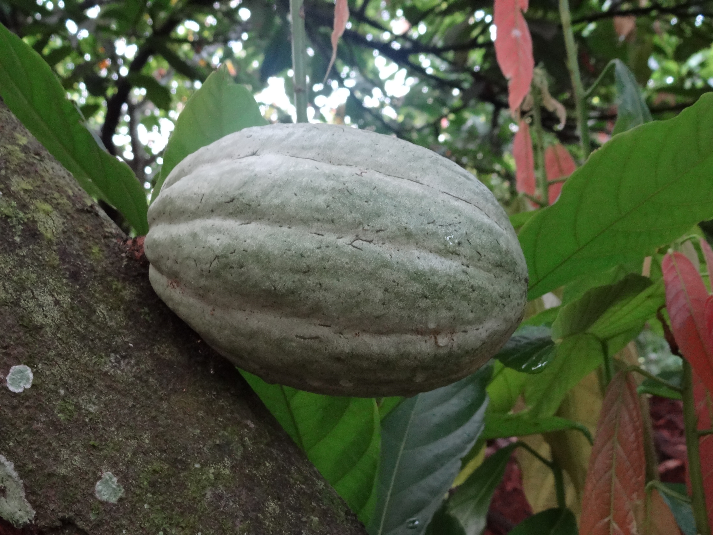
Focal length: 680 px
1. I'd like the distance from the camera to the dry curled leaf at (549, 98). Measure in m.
0.517
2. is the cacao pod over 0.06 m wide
Yes
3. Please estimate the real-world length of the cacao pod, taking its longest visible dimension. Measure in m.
0.160
